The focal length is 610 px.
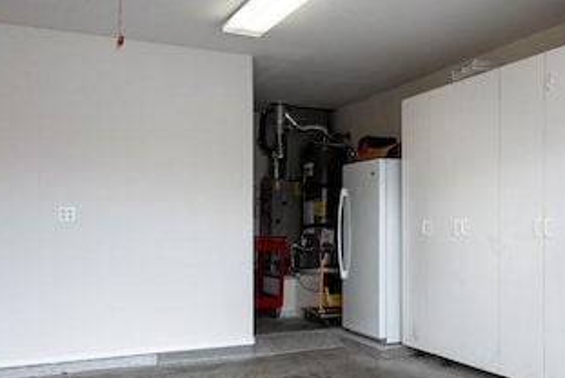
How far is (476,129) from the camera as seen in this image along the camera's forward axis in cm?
461

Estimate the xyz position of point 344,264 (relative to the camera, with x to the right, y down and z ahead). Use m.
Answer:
(0.68, 0.82, 6.54)

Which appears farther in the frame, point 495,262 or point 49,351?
point 49,351

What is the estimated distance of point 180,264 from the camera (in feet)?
19.2

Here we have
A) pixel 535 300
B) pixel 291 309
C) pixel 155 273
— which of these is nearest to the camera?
pixel 535 300

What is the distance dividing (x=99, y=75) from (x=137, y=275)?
1.77 m

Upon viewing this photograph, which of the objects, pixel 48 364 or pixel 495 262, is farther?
pixel 48 364

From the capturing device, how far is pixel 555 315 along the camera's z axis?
3709mm

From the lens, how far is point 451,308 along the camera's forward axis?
4.89m

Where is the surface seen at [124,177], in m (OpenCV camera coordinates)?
(-1.36, -0.09, 5.76)

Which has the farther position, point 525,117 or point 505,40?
point 505,40

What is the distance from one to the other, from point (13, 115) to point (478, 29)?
12.8ft

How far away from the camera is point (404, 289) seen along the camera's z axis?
223 inches

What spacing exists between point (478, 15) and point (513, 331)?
2.43 meters

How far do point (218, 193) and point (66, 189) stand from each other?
1.29 metres

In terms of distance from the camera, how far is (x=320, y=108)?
8873 millimetres

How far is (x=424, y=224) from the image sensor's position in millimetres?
5349

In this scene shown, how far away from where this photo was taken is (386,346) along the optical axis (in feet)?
18.7

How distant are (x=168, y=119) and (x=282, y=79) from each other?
1695 millimetres

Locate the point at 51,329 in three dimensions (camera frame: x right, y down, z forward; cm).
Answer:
(-191, 120, 546)

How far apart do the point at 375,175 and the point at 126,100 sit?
2.36 m

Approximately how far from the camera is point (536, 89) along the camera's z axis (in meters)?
3.97

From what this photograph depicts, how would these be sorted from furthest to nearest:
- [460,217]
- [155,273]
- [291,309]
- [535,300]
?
1. [291,309]
2. [155,273]
3. [460,217]
4. [535,300]
